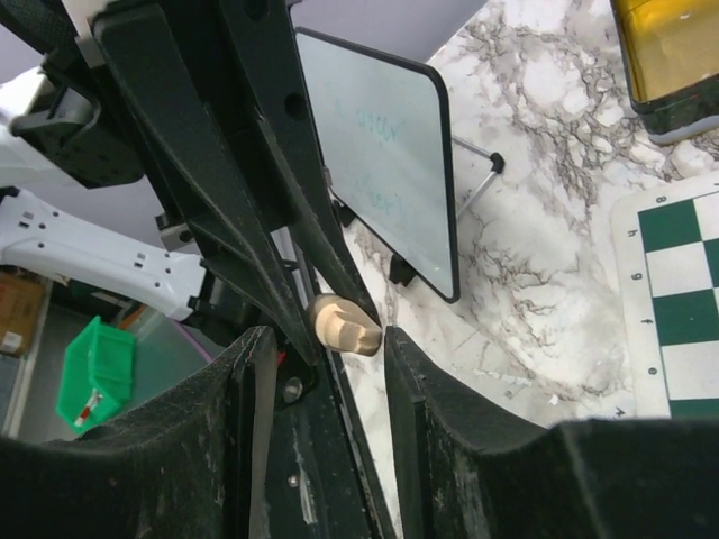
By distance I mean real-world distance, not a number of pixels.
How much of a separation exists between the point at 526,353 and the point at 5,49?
2.297 feet

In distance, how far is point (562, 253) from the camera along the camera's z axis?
423 millimetres

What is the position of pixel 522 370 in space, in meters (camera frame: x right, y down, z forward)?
(0.134, 0.082, 0.401)

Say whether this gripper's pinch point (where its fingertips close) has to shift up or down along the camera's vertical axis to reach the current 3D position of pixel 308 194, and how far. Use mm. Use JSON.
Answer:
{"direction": "up", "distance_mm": 45}

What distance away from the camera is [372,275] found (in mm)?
572

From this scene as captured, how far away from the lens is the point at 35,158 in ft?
0.983

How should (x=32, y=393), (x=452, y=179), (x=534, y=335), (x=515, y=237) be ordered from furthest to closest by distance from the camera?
(x=32, y=393), (x=515, y=237), (x=534, y=335), (x=452, y=179)

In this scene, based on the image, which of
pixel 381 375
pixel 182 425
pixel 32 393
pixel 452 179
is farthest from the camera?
pixel 32 393

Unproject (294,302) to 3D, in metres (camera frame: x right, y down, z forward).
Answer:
(-0.021, 0.011, 0.158)

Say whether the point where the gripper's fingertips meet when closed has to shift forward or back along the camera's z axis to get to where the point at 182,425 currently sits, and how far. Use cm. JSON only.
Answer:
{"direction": "back", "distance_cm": 7.6}

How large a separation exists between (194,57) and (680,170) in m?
0.379

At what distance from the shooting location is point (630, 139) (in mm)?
424

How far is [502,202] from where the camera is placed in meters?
0.488

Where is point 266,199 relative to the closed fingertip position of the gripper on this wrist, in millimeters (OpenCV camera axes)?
(-26, -47, 37)

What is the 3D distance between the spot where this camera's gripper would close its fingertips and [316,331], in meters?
0.008

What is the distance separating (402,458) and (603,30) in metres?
0.539

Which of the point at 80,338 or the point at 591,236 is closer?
the point at 591,236

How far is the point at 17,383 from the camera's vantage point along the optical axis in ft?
6.401

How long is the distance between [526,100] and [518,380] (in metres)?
0.301

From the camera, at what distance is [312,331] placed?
0.516ft

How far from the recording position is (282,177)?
167mm

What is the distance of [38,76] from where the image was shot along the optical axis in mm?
294

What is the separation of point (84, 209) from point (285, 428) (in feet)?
1.580

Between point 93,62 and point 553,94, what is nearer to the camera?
point 93,62

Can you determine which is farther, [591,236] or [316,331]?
[591,236]

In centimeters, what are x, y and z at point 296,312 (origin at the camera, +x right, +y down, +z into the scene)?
(-2.1, 1.4, 15.8)

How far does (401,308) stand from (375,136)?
0.590 ft
